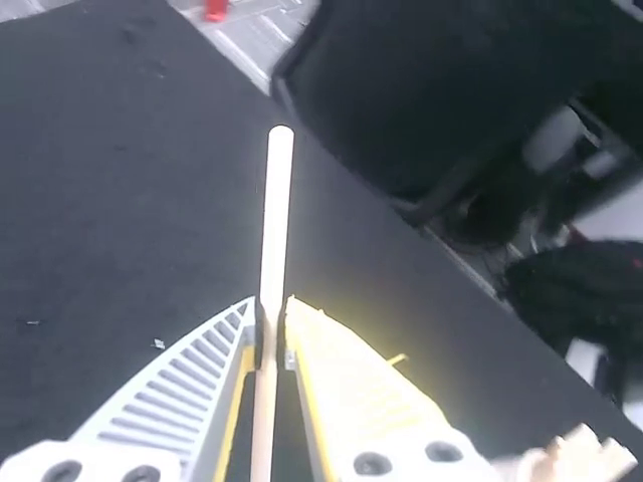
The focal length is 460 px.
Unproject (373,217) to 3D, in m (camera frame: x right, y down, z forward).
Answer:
(0.064, -0.017, 0.460)

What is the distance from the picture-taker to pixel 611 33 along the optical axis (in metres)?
0.468

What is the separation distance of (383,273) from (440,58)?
0.336 metres

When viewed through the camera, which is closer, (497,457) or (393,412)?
(393,412)

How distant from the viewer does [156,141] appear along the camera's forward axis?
17.00 inches

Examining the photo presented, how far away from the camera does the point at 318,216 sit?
436mm

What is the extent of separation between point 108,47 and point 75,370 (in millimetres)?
327

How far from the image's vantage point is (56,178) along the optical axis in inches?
14.89

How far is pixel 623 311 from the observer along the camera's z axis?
92.8cm

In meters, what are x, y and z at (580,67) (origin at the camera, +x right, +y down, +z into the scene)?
(0.298, -0.184, 0.506)

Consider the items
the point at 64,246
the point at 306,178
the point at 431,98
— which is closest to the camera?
the point at 64,246

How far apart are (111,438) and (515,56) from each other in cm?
59.3

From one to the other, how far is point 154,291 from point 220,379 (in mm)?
282

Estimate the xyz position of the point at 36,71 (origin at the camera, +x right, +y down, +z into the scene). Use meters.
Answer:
(-0.253, -0.150, 0.423)

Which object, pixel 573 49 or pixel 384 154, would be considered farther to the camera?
pixel 384 154

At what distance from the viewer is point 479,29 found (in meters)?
0.550

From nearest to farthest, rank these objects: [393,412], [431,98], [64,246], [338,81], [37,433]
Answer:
[393,412]
[37,433]
[64,246]
[431,98]
[338,81]

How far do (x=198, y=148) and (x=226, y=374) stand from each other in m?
0.376

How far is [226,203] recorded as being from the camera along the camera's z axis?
42.3 centimetres

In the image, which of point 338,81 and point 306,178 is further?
point 338,81

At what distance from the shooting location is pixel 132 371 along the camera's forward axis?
32.2 centimetres

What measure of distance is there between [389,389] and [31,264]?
326 millimetres

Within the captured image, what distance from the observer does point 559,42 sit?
0.505 m
